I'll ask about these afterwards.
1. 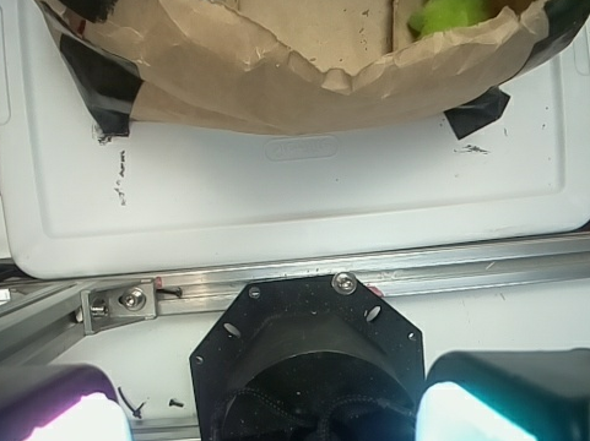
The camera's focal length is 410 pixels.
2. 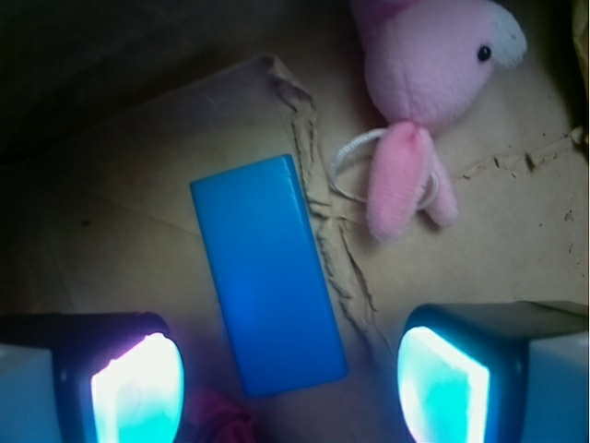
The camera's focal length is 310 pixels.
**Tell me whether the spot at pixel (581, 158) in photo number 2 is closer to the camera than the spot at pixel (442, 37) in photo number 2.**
No.

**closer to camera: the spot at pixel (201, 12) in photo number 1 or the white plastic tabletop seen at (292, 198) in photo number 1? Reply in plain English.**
Looks like the spot at pixel (201, 12) in photo number 1.

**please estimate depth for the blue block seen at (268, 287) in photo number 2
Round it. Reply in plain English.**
Its depth is about 10 centimetres.

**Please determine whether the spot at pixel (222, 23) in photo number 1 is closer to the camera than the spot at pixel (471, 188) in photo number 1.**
Yes.

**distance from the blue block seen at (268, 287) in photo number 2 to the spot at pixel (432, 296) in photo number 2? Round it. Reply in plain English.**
Looks like 6 centimetres.

